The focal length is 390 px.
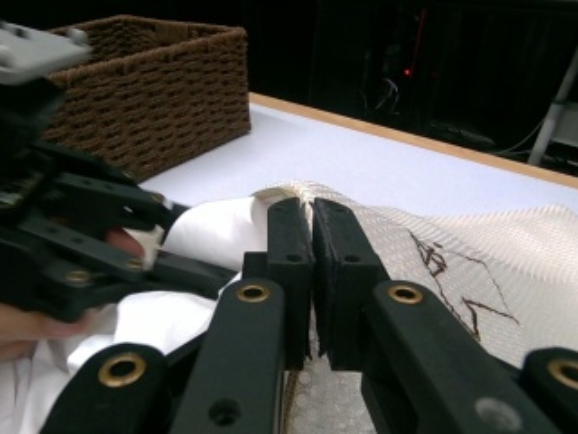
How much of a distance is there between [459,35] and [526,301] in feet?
4.71

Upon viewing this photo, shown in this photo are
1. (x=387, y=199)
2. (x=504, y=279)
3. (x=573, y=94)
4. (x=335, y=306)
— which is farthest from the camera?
(x=573, y=94)

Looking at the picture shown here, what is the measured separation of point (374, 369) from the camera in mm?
74

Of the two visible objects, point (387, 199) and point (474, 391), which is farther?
point (387, 199)

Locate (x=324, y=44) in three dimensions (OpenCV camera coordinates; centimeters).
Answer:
(12.9, -64.0, 146.0)

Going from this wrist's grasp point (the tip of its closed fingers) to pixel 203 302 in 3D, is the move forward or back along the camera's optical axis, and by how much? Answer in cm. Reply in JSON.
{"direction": "forward", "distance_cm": 5.0}

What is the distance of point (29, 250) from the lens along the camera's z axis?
13.5cm

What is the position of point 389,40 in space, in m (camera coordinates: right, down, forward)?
(0.450, -0.795, 1.784)

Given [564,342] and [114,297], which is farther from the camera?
[564,342]

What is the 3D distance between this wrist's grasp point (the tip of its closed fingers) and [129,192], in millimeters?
108

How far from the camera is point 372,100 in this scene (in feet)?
5.95

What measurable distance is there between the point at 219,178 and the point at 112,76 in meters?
0.14

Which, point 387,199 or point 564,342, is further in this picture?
point 387,199

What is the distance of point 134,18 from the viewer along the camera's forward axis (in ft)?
1.85

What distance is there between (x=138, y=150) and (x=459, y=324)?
1.244 ft

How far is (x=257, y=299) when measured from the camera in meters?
0.07

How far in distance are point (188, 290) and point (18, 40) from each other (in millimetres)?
112

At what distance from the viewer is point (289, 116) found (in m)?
0.55

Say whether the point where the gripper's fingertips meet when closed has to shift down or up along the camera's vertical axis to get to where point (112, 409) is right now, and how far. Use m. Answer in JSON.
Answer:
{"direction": "down", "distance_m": 0.018}

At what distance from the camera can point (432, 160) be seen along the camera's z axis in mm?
443

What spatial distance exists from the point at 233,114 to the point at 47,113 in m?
0.34

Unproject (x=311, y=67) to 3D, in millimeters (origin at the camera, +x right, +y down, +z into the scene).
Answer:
(86, -579, 1528)

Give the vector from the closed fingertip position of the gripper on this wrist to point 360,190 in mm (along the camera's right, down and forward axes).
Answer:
(65, -32, 275)

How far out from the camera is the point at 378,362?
0.07 metres

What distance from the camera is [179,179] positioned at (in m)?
0.41

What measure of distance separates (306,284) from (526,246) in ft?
0.92

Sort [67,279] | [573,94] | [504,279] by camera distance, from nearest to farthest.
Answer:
[67,279]
[504,279]
[573,94]
